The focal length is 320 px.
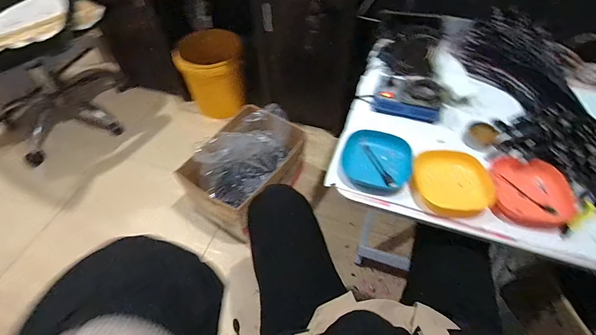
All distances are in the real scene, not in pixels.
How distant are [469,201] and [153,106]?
1.344 metres

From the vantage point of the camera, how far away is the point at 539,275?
2.186ft

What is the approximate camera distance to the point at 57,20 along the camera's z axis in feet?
3.457

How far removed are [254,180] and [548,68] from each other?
0.870 meters

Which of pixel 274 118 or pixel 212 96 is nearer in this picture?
pixel 274 118

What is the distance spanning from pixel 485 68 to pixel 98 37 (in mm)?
1480

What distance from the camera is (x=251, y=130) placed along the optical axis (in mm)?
1100

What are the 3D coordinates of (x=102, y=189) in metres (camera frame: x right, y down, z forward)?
(-0.778, 0.089, 1.277)

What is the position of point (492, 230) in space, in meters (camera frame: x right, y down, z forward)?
(0.350, 0.113, 0.575)

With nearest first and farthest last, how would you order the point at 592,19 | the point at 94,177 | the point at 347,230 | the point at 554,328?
the point at 554,328 → the point at 592,19 → the point at 347,230 → the point at 94,177

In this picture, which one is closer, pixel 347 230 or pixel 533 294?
pixel 533 294

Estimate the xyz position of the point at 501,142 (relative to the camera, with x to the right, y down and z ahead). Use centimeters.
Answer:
(44.0, -5.3, 69.1)

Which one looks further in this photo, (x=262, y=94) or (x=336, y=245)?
(x=262, y=94)

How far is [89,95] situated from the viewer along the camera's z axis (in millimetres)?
1435

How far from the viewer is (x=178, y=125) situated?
1.420 meters

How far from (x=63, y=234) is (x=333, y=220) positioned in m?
0.987

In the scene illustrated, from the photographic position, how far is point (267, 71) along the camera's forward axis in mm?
1228

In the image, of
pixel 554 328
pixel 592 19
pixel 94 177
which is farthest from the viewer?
pixel 94 177

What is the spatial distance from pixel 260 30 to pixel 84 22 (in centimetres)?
63.9

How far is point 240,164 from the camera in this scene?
109.6cm

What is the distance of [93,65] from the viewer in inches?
56.81

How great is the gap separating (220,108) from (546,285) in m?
1.240

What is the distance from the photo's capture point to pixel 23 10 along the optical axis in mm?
982
